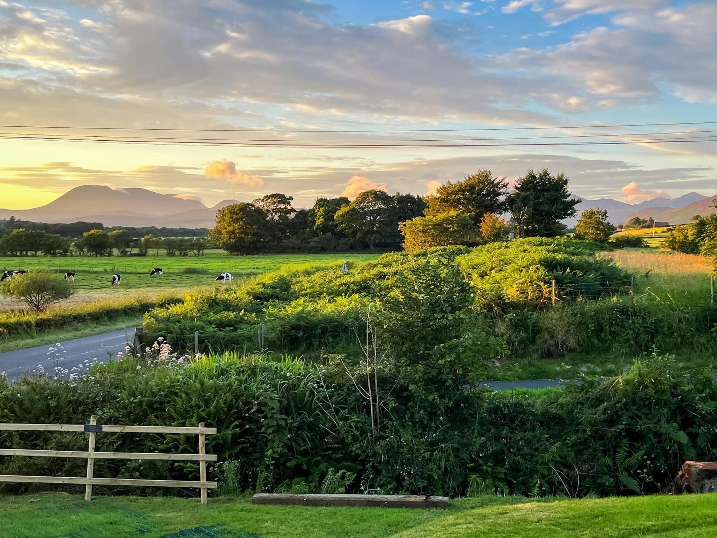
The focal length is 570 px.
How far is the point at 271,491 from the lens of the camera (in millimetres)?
9115

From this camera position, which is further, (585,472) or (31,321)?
(31,321)

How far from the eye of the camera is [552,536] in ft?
18.2

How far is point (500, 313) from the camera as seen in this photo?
20.3 metres

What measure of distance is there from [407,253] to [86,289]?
2593 centimetres

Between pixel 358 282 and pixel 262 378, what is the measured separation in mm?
17726

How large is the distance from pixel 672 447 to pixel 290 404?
697 centimetres

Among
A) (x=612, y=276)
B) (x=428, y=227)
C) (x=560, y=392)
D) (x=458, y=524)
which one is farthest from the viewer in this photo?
(x=428, y=227)

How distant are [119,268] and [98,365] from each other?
53.1m

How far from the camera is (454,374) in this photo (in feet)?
34.2

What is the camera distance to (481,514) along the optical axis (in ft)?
22.2

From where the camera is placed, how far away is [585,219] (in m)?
72.0

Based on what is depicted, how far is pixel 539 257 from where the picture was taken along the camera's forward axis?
26159 millimetres

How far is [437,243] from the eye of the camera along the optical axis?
60.3m

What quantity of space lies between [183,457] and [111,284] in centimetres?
4399

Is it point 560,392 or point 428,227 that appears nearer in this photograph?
point 560,392

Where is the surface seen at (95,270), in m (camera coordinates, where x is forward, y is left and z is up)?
(58.34, 27.17, -0.15)

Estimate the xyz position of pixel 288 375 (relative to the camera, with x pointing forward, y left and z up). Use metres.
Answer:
(10.82, 1.33, -2.05)

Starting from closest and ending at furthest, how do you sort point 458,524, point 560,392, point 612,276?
point 458,524, point 560,392, point 612,276

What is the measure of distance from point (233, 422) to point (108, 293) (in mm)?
36320

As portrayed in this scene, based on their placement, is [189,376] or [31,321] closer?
[189,376]

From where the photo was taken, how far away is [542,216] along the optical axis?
68.4 metres

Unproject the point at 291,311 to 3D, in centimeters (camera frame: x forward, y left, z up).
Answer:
(2000, 237, -150)
